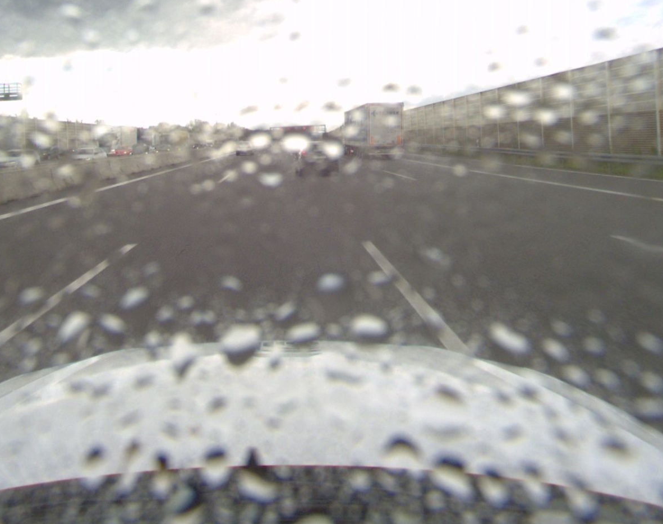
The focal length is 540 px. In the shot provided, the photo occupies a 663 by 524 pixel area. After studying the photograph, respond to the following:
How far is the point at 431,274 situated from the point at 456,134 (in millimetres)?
55733

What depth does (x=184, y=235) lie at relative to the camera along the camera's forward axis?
28.5ft

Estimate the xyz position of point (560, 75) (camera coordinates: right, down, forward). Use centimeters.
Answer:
(1540, -1259, 3721)

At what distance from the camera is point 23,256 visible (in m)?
7.13

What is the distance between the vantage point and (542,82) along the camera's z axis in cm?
3959

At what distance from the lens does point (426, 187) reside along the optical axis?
17.3m

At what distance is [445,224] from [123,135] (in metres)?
67.1

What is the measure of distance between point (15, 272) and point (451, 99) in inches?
2329

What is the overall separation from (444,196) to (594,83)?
2490 centimetres

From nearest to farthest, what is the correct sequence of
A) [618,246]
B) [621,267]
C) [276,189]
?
[621,267] < [618,246] < [276,189]

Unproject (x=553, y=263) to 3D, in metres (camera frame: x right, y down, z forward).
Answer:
(2.51, -0.04, 6.81)

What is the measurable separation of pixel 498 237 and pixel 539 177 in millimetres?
13666

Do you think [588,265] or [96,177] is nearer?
[588,265]

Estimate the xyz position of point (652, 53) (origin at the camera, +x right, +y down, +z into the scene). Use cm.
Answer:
(1628, -1064, 2832)

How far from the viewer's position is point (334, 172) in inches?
838

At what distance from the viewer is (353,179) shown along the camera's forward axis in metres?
20.5

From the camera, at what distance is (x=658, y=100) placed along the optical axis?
28.4 meters

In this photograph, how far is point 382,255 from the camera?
286 inches

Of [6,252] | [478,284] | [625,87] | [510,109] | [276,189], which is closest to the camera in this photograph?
[478,284]

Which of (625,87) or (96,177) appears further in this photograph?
(625,87)

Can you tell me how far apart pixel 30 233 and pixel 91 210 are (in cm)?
307

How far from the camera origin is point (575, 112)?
35.9 meters

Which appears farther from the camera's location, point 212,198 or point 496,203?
point 212,198
